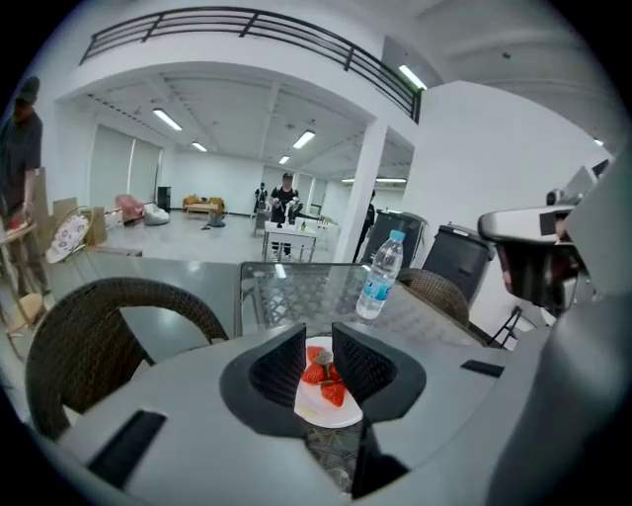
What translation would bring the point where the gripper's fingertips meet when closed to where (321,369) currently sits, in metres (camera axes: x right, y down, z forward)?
(-0.002, 0.110, 0.065)

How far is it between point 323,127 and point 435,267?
3.142m

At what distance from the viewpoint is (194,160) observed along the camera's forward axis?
3785 millimetres

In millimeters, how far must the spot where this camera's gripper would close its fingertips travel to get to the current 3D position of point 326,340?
199

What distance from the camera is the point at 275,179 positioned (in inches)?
202.16

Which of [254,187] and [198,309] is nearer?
[198,309]

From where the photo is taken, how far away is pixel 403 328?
1.109ft

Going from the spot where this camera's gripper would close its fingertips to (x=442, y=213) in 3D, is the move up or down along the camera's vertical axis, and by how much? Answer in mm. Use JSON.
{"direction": "up", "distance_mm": 559}

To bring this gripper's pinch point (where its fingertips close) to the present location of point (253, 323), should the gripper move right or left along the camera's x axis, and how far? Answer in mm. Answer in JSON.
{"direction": "left", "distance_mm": 135}

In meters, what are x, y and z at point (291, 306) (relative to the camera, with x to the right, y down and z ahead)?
(-0.062, 0.136, 0.347)

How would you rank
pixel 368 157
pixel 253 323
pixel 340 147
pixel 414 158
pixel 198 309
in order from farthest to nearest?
pixel 340 147 → pixel 414 158 → pixel 368 157 → pixel 198 309 → pixel 253 323

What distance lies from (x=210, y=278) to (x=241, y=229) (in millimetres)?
2883

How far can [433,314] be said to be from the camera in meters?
0.415

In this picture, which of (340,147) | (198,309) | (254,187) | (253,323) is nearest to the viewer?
(253,323)

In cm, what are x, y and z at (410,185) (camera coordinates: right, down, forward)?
(153.0, -107.9, 210.6)

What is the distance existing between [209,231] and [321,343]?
398.0cm

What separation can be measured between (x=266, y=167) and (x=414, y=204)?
4.961 metres

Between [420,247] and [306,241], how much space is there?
153.8cm

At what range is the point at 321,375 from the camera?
0.548ft

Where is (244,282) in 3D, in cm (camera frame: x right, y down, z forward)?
(-19.9, 8.6, 38.0)

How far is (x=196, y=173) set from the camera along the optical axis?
3.984 metres

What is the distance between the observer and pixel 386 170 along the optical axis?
12.853 ft

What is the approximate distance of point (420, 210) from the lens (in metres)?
1.957

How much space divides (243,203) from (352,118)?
4.481m

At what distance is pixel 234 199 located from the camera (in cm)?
484.9

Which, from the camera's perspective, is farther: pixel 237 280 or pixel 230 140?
pixel 230 140

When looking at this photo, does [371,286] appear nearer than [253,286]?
Yes
